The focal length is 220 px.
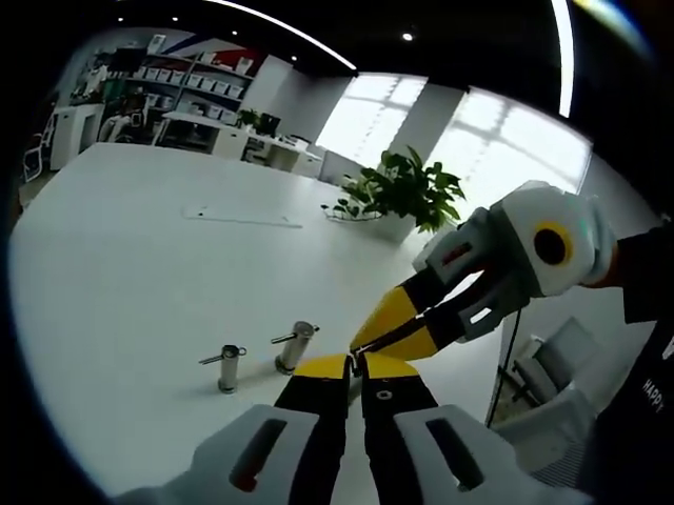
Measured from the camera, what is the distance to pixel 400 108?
9.721 feet

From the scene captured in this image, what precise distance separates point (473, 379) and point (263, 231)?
1.684 ft

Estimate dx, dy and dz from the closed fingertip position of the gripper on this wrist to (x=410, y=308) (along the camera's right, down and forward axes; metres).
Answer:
(0.033, -0.027, 0.014)

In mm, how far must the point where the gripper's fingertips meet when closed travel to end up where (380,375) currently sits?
32

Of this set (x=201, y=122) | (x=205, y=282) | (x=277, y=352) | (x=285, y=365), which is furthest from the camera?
(x=201, y=122)

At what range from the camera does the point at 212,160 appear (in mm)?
701

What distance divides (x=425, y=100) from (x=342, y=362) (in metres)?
3.574

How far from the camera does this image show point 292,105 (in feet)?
15.654

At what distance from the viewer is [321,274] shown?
411 mm

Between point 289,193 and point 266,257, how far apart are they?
46.1 cm

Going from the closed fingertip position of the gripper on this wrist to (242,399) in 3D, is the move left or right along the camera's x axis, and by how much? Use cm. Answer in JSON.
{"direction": "left", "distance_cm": 10.2}

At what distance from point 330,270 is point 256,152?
4.303 metres

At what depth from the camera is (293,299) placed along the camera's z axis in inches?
12.35

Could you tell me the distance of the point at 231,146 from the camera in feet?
7.683

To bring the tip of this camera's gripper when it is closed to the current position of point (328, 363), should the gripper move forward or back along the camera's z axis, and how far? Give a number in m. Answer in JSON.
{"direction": "back", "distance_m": 0.018}

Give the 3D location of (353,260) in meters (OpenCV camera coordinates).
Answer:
(0.007, 0.010, 0.533)

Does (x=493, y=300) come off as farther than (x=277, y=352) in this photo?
No

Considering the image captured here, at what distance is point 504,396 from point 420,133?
334.1cm

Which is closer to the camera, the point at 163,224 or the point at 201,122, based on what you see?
the point at 163,224

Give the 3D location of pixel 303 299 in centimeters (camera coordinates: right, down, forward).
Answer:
(-7.0, 6.5, 32.7)

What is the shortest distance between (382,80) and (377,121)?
104.4 cm

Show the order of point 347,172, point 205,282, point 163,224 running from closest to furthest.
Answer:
point 205,282 → point 163,224 → point 347,172

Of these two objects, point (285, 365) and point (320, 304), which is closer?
point (285, 365)

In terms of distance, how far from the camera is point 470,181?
2.244m

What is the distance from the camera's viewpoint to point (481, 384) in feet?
1.057

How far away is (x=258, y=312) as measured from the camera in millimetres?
258

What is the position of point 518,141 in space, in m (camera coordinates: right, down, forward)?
(1.970, -1.343, 1.801)
